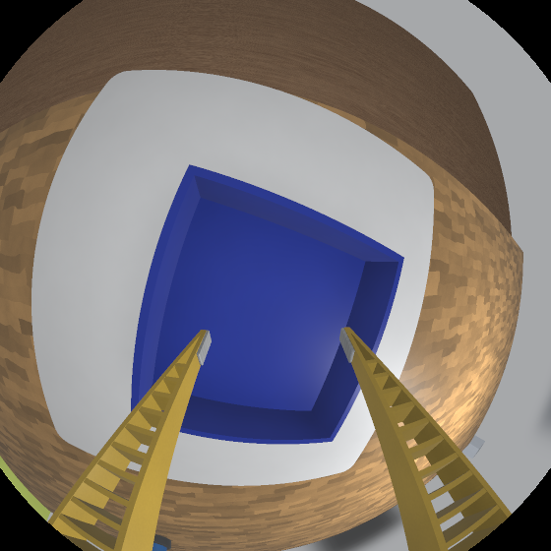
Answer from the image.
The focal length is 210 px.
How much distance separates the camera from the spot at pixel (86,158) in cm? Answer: 9.6 cm
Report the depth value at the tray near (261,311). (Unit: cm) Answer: 13.7 cm
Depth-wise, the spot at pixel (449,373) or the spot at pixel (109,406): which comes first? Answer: The spot at pixel (109,406)
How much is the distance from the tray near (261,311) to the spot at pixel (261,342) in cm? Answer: 2.2 cm
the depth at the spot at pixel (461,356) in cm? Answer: 23.4 cm
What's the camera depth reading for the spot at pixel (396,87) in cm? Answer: 104.0 cm
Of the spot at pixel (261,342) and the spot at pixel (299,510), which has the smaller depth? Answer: The spot at pixel (261,342)
